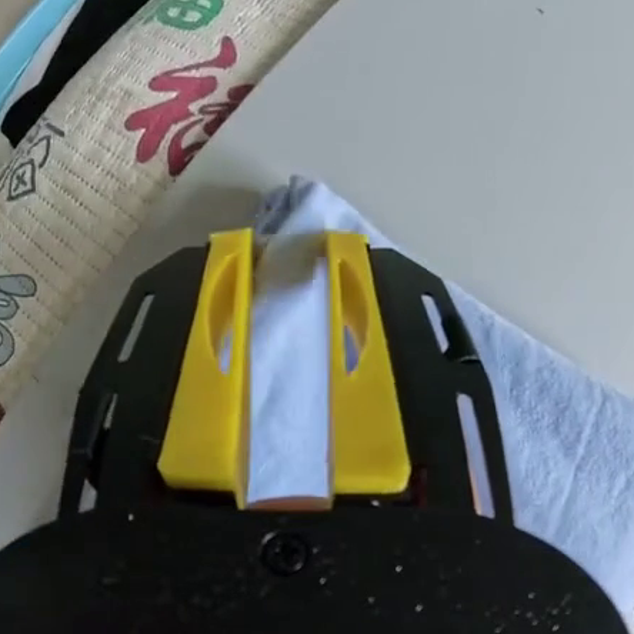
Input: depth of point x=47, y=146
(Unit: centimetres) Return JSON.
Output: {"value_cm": 23.7}
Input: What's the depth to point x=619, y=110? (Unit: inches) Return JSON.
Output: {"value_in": 9.0}
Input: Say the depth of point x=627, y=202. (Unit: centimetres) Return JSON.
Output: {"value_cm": 22.2}
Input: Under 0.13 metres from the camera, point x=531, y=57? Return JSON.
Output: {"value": false}
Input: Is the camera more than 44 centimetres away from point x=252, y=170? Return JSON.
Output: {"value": false}
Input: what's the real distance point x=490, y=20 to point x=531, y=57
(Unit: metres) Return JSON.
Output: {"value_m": 0.043}
